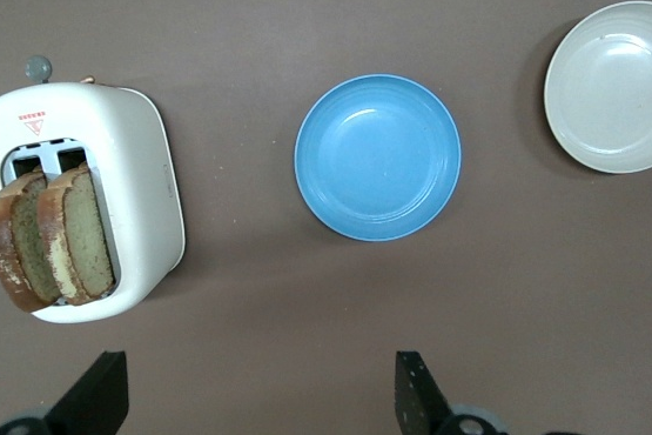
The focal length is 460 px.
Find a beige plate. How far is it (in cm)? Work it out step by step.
Pixel: (607, 86)
Opposite edges: (603, 8), (603, 172)
Size in the image = 172 - 8 = 164 px
Physical size ≈ 19.2 cm
Distance = focal length × physical size / size in the image = 460 × 19.2 / 164 = 53.9 cm
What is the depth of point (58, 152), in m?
0.410
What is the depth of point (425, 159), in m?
0.557
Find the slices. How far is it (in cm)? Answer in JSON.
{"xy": [52, 235], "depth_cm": 33.9}
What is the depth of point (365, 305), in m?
0.592
